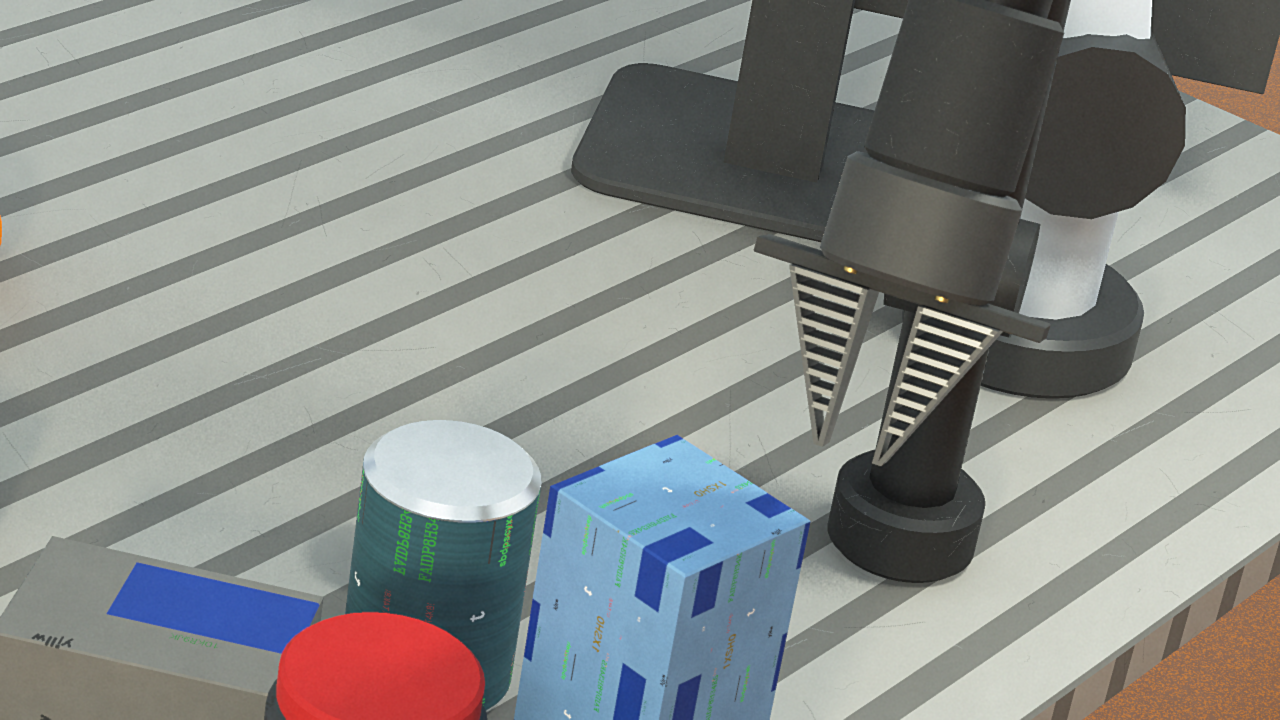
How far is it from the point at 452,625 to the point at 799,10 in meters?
0.574

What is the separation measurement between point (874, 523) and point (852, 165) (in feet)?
1.220

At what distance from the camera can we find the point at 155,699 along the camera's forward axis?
1.223 m

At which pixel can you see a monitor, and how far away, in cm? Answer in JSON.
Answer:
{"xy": [790, 104], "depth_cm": 179.1}

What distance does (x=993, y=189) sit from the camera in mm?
1117

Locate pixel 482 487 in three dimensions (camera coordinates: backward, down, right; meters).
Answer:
(-1.295, 0.052, -0.064)

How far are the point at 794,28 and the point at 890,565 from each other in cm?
40.8

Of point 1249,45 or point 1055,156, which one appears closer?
point 1055,156

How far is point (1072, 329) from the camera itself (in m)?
1.649

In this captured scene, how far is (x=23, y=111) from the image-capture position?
176.6 centimetres

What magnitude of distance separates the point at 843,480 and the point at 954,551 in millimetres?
62

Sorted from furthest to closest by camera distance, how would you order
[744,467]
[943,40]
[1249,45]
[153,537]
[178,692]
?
[1249,45], [744,467], [153,537], [178,692], [943,40]

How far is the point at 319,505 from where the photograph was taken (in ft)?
4.812

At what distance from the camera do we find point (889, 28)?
2044 millimetres

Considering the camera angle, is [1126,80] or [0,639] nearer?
[0,639]

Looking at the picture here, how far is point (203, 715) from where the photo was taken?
1223mm

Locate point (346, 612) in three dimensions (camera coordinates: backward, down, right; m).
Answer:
(-1.338, 0.107, -0.124)

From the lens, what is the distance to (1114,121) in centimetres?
158.1
